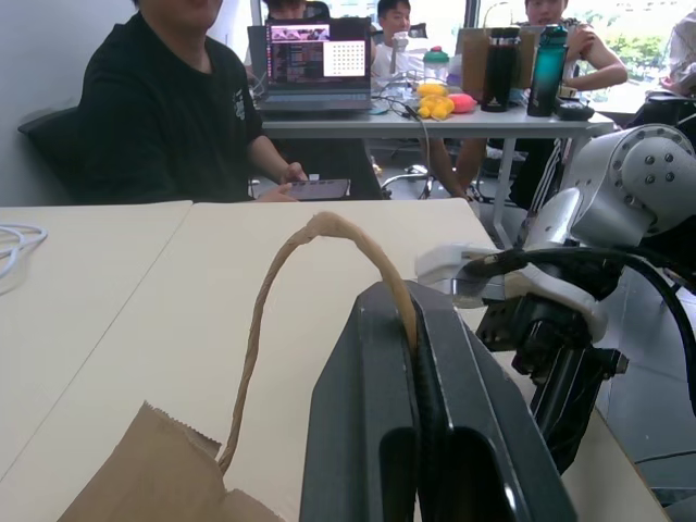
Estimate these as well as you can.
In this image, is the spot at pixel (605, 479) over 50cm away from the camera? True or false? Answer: False.
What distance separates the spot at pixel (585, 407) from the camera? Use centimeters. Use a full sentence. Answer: Measured from the camera, the spot at pixel (585, 407) is 21.8cm away.
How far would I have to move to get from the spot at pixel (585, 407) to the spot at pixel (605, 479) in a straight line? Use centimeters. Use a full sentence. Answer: The actual distance between the spot at pixel (585, 407) and the spot at pixel (605, 479) is close to 6.8cm.
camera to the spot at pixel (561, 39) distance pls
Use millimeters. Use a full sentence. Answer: The spot at pixel (561, 39) lies at roughly 1008mm from the camera.
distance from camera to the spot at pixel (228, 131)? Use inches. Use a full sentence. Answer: The estimated depth of the spot at pixel (228, 131) from the camera is 38.0in.
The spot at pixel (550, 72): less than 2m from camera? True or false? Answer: True.
